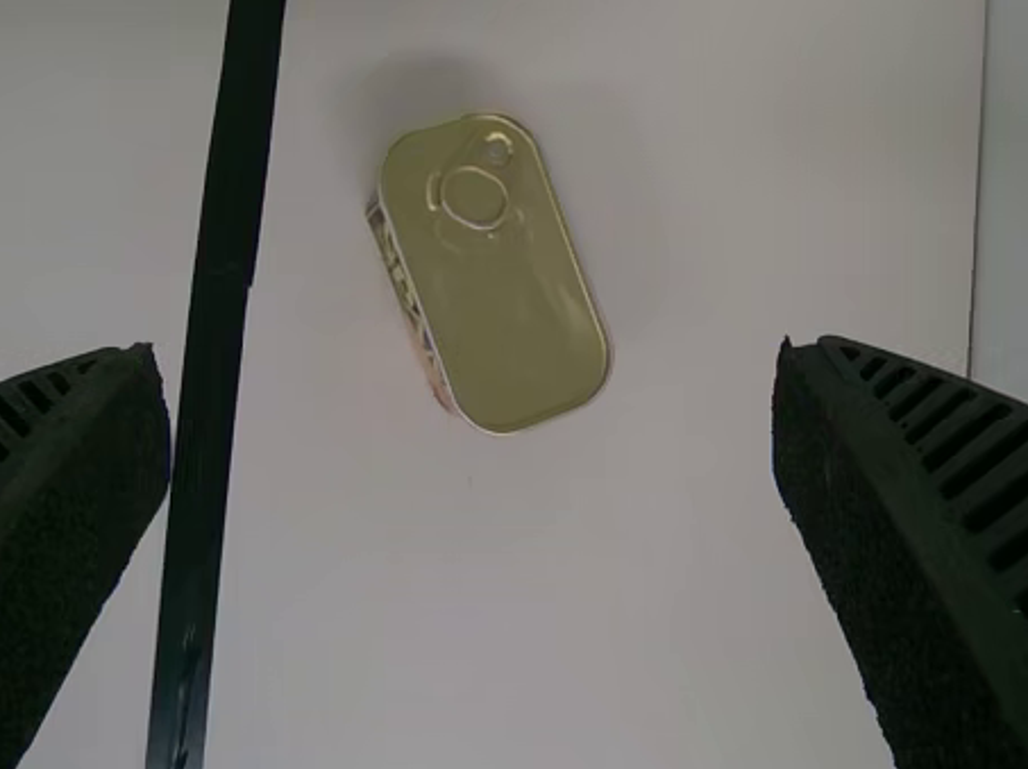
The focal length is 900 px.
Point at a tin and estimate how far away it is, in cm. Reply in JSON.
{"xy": [507, 300], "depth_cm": 28.4}
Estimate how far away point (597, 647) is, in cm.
33.5
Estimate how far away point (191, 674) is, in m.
0.295
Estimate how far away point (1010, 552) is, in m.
0.076
